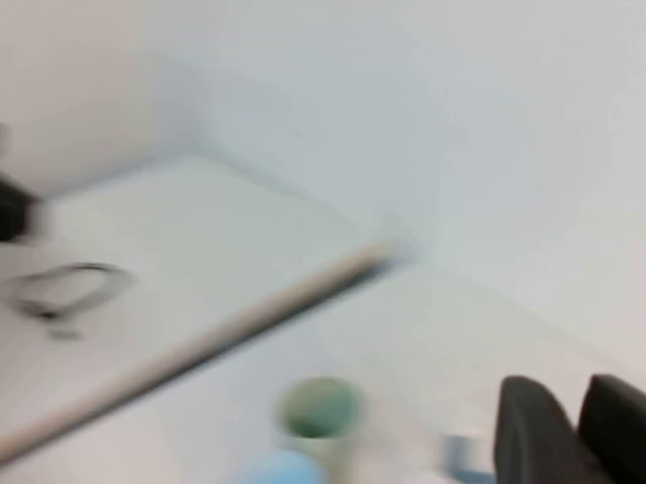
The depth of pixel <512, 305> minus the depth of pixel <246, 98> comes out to -33.4 centimeters.
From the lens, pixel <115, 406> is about 73.5 centimeters away.
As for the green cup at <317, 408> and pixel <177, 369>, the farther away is pixel <177, 369>.
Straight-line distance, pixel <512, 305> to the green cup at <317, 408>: 30.8 centimeters.
